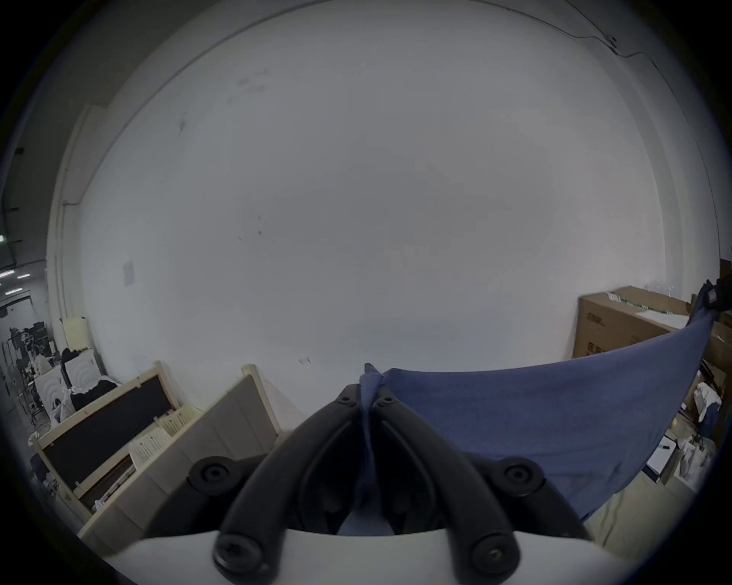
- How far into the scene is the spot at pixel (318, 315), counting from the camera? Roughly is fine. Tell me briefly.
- The distance from the camera to the spot at pixel (318, 315) is 79 cm.
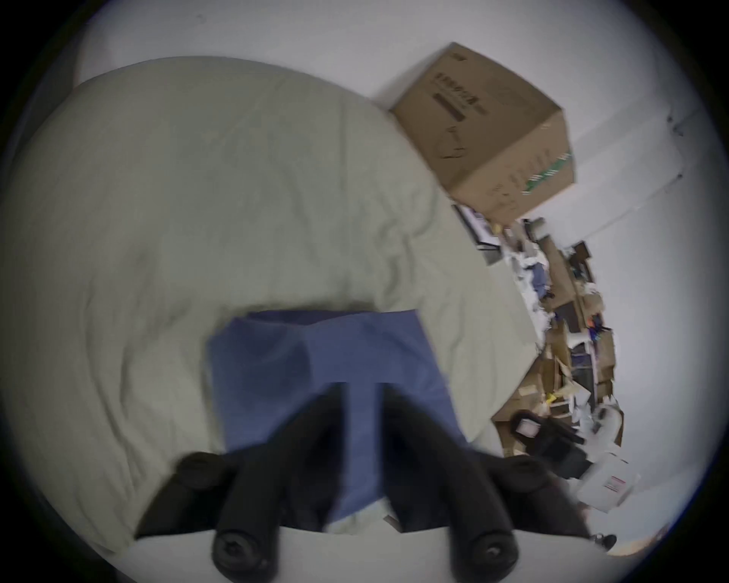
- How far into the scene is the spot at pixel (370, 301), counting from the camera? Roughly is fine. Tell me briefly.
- The distance from the camera to the spot at pixel (370, 301) is 27 cm.
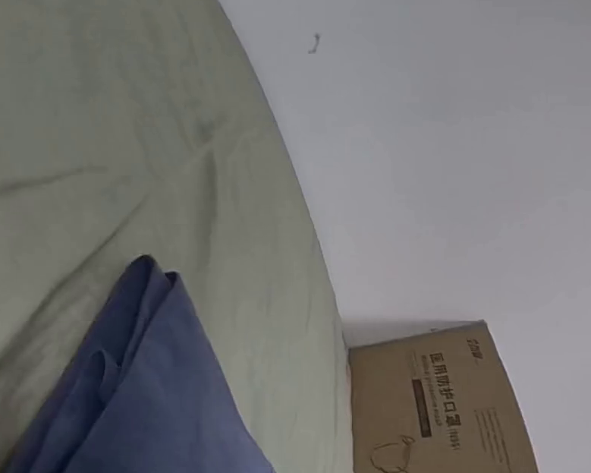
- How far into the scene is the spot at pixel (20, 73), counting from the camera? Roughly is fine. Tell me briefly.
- The distance from the camera to the spot at pixel (20, 73) is 14 cm.
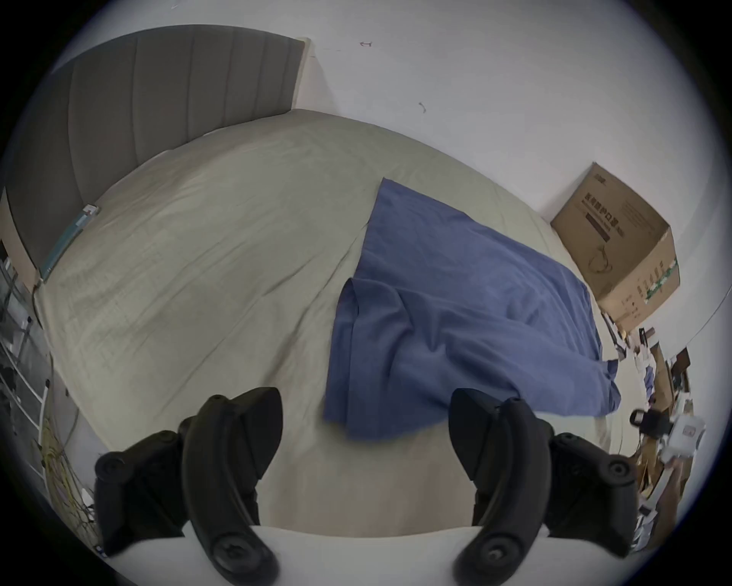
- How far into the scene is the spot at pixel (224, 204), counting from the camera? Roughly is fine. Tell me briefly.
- The distance from the camera to the spot at pixel (224, 204) is 23 cm.
